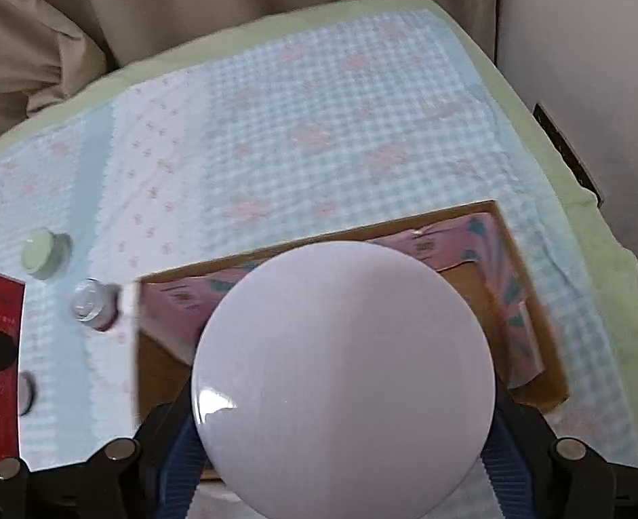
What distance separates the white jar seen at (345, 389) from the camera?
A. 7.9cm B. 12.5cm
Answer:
A
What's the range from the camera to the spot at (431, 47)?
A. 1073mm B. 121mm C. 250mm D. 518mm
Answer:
D
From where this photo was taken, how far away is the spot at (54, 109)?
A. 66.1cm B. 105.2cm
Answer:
A
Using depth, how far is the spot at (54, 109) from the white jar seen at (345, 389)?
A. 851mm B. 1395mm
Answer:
A
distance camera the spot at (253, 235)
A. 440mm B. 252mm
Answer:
A
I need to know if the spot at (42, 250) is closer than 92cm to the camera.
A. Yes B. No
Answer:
A
